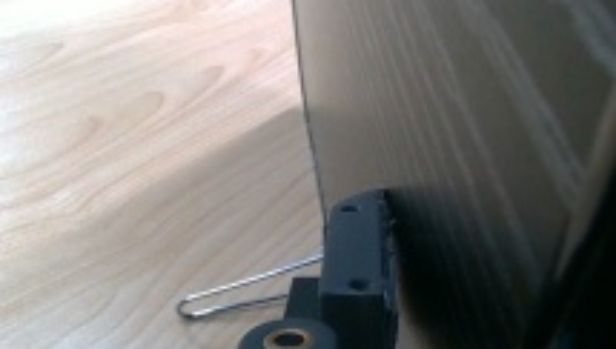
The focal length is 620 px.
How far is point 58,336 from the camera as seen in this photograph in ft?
0.840

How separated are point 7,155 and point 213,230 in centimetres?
10.4

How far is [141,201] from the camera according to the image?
316mm

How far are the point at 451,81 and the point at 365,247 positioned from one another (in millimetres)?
30

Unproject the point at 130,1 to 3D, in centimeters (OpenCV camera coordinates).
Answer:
(-11.5, -11.3, 43.6)

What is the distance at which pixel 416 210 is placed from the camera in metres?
0.096

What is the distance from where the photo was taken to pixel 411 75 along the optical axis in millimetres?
93

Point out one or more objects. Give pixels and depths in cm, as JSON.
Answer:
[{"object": "board", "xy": [459, 110], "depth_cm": 7.2}]

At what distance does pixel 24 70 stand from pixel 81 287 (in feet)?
0.491

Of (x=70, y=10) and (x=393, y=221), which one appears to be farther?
(x=70, y=10)

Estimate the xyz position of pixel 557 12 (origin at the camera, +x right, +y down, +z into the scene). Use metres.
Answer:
(0.020, -0.013, 0.049)

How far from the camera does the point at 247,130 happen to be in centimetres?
37.3

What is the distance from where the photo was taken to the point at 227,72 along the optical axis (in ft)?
1.335

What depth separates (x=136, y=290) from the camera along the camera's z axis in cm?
27.9

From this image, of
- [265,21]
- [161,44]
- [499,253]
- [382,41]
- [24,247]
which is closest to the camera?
[499,253]

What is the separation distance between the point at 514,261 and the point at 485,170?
0.011 m

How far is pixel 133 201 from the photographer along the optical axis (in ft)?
1.032
